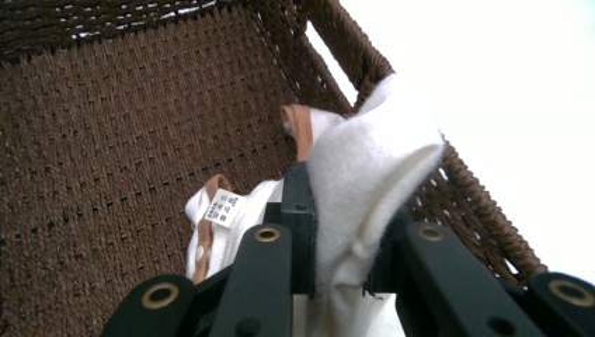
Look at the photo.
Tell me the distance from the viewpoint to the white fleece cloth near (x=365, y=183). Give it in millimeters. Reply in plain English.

From where the picture was taken, the white fleece cloth near (x=365, y=183) is about 77 mm away.

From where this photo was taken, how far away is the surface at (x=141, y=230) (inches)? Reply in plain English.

The distance from the camera to the surface at (x=141, y=230) is 8.8 in.

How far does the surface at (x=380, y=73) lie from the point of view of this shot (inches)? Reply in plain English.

From where the picture was taken, the surface at (x=380, y=73) is about 5.9 in away.

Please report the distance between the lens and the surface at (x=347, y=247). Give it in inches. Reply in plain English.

Looking through the camera, the surface at (x=347, y=247) is about 3.2 in away.

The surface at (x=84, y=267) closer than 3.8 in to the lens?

No.

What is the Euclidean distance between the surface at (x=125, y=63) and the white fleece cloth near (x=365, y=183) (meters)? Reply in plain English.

distance from the surface at (x=125, y=63) to the white fleece cloth near (x=365, y=183) is roughly 0.297 m

